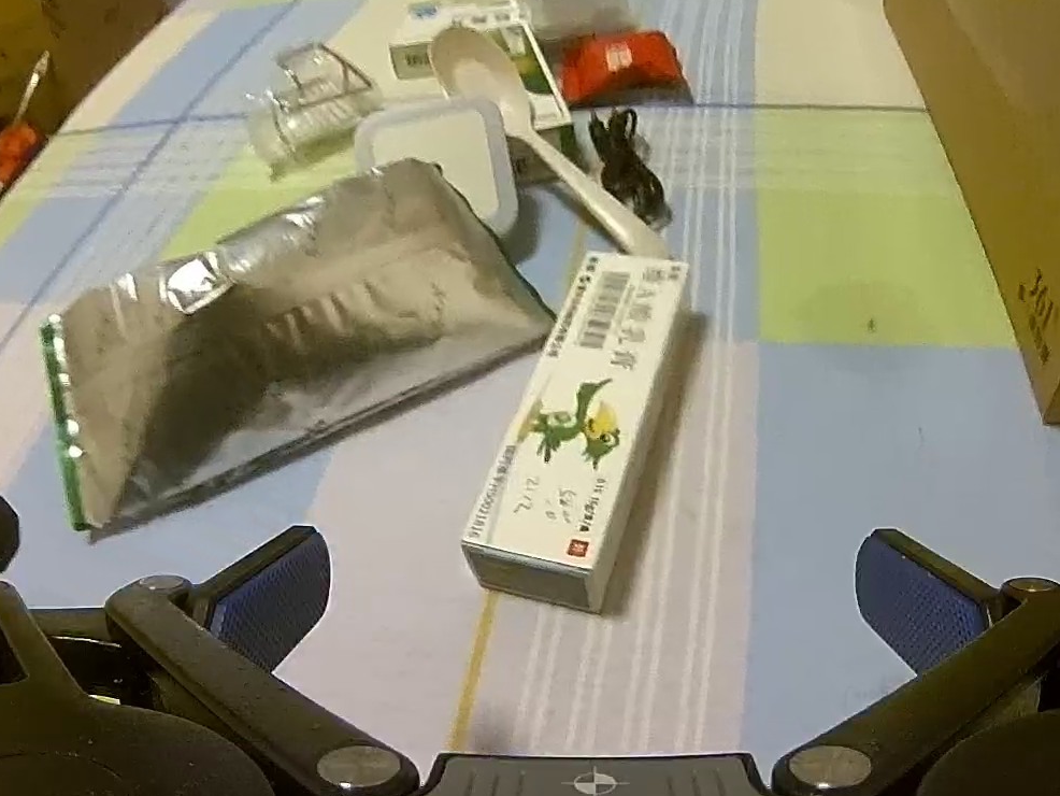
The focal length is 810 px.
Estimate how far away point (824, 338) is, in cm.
29.3
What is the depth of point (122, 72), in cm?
54.0
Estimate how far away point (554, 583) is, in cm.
21.6
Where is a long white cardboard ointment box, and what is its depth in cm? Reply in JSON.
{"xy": [550, 512], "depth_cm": 22.0}
